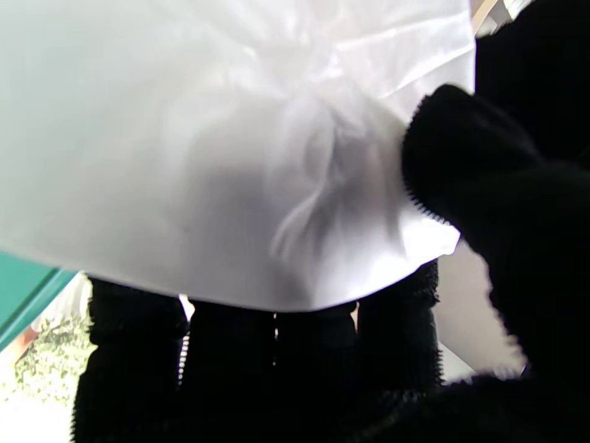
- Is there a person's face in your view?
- No, there isn't.
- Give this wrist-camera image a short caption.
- Black fingers and a white sheet
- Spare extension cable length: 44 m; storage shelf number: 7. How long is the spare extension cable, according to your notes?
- 44 m
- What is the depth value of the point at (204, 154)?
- It's 9.5 cm away.
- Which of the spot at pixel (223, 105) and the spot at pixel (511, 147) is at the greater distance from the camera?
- The spot at pixel (223, 105), by depth.
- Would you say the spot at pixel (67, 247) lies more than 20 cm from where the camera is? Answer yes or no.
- No
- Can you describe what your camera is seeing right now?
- Dark, fuzzy-edged gripper fingers are around a smooth, creased white sheet of material, with a green surface and a bright, blurry background behind.
